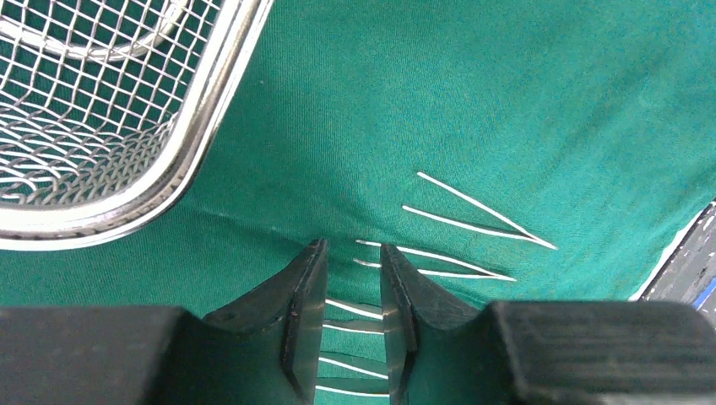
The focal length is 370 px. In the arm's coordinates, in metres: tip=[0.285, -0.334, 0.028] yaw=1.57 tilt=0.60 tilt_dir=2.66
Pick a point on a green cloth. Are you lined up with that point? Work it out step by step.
Green cloth: at (538, 100)
Spot straight below the gripper: (346, 240)
Offset right in the image ~ 0.089 m
Offset up in the image ~ 0.056 m
Image right, in the arm's axes = (cos(yaw), sin(yaw)) = (cos(1.57), sin(1.57)) = (0.001, 1.000)
Image up, in the arm's axes = (-sin(yaw), cos(yaw)) = (-1.000, 0.001)
Move = offset right * image right + offset up * image up = 0.089 * (0.001, 1.000) + 0.056 * (-1.000, 0.001) = (-0.056, 0.089) m
Target = tip + move = (0.285, -0.334) + (-0.056, 0.089) = (0.229, -0.245) m
Distance to move = sqrt((-0.056)**2 + 0.089**2) = 0.105 m
Lined up (within 0.02 m)? 0.105 >= 0.02, so no
